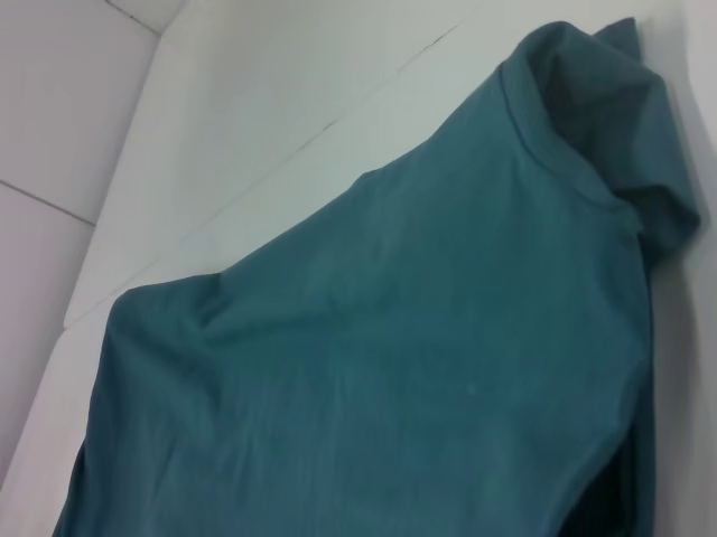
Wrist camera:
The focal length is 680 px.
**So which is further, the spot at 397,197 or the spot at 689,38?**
spot at 397,197

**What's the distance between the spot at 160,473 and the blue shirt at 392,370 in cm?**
22.4

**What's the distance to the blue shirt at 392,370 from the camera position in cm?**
33.1

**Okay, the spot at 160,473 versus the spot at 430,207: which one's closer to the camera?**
spot at 430,207

